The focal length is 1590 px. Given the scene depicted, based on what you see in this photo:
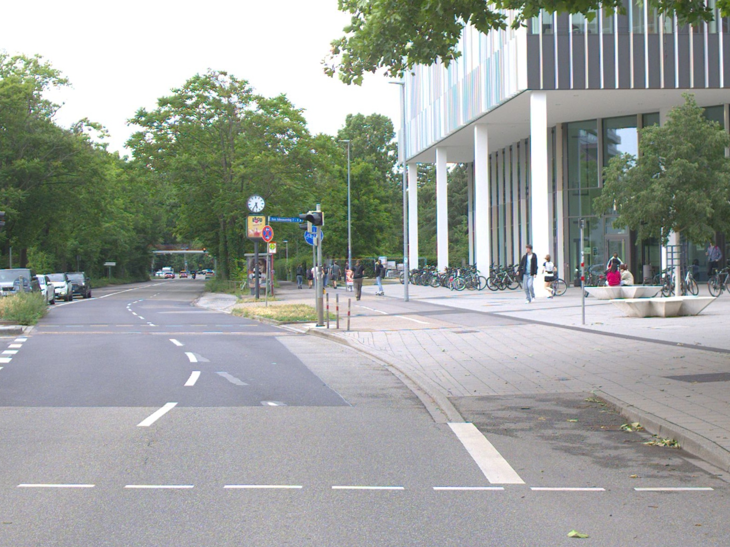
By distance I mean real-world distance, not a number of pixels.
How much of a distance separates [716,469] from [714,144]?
3568 centimetres

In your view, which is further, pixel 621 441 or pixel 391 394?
pixel 391 394

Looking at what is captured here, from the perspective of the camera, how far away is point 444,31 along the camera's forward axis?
19.9 metres

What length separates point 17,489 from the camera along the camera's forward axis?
1076 cm

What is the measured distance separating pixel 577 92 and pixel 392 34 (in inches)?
1856

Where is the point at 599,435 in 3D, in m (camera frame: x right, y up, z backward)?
(2.17, -1.49, -14.72)

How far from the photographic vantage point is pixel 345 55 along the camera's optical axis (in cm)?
1872

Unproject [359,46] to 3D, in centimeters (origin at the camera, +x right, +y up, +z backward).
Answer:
(-6, 264, -1856)

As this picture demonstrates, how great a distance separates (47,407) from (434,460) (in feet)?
20.2

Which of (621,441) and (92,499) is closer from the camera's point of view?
(92,499)

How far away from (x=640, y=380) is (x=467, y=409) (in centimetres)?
349

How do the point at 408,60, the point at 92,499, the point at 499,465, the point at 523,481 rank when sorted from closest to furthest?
the point at 92,499 < the point at 523,481 < the point at 499,465 < the point at 408,60

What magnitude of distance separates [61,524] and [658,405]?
345 inches

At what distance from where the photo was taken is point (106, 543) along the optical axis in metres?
8.77

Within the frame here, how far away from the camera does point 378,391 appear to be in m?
19.9

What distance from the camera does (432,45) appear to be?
1819cm

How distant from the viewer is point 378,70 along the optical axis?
18.5m

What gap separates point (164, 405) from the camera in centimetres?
1773

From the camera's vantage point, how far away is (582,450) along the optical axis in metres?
13.5

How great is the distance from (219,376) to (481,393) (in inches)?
199

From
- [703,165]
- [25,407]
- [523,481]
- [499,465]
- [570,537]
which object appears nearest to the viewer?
[570,537]

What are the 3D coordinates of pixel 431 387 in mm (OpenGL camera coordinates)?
(865, -1486, -20790)
